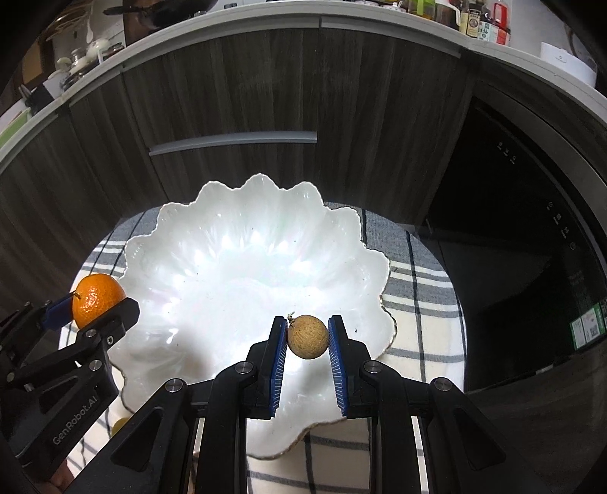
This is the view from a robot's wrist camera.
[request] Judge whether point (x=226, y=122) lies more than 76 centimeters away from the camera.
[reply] no
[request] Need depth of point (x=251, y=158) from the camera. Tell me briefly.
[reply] Along the camera's viewing axis, point (x=251, y=158) is 66.3 centimeters out.
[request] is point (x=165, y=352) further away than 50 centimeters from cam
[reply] no
